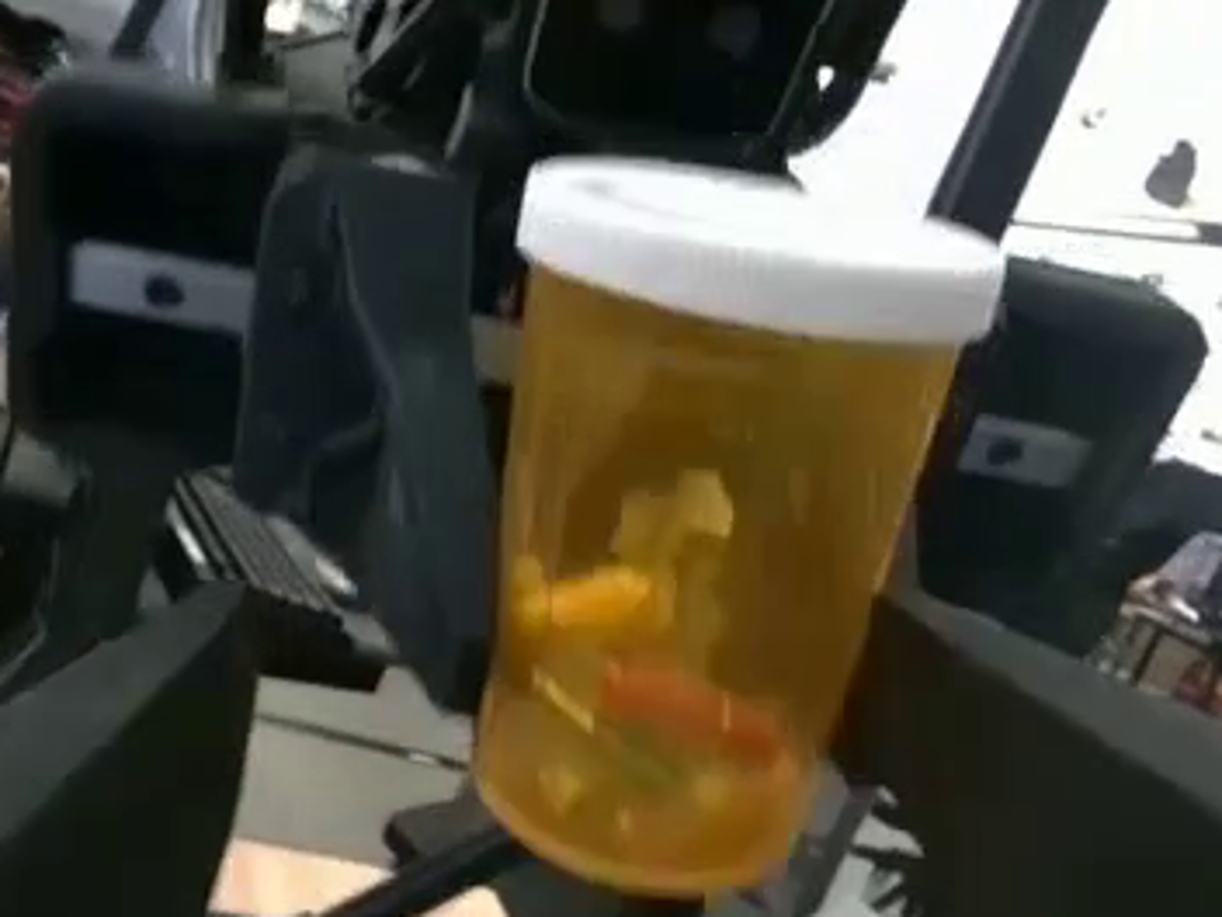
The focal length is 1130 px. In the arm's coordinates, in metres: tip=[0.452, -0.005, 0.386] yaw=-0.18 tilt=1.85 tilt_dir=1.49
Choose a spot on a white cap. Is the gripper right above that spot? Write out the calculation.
White cap: at (706, 241)
Spot straight below the gripper: (528, 740)
Offset right in the image ≈ -0.005 m (measured in the arm's xy plane; from this camera angle, the point appears right of the landing spot)
Offset up in the image ≈ -0.024 m (measured in the arm's xy plane; from this camera angle, the point appears above the landing spot)
Image right, in the arm's axes = (cos(yaw), sin(yaw)) = (cos(-0.18), sin(-0.18)) = (0.984, -0.179)
Image up, in the arm's axes = (-sin(yaw), cos(yaw)) = (0.179, 0.984)
Move = offset right × image right + offset up × image up = -0.005 × (0.984, -0.179) + (-0.024) × (0.179, 0.984) = (-0.009, -0.023) m
Target = tip + move = (0.452, -0.005) + (-0.009, -0.023) = (0.443, -0.028) m
Distance to move = √((-0.009)² + (-0.023)²) = 0.025 m
Lined up (within 0.02 m)? 0.025 ≥ 0.02, so no
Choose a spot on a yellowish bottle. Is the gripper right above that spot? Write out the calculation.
Yellowish bottle: at (751, 324)
Spot straight below the gripper: (528, 740)
Offset right in the image ≈ 0.001 m
Offset up in the image ≈ -0.023 m (measured in the arm's xy plane; from this camera angle, the point appears above the landing spot)
Image right, in the arm's axes = (cos(yaw), sin(yaw)) = (cos(-0.18), sin(-0.18)) = (0.984, -0.179)
Image up, in the arm's axes = (-sin(yaw), cos(yaw)) = (0.179, 0.984)
Move = offset right × image right + offset up × image up = 0.001 × (0.984, -0.179) + (-0.023) × (0.179, 0.984) = (-0.003, -0.023) m
Target = tip + move = (0.452, -0.005) + (-0.003, -0.023) = (0.449, -0.028) m
Distance to move = √((-0.003)² + (-0.023)²) = 0.023 m
Lined up (within 0.02 m)? 0.023 ≥ 0.02, so no
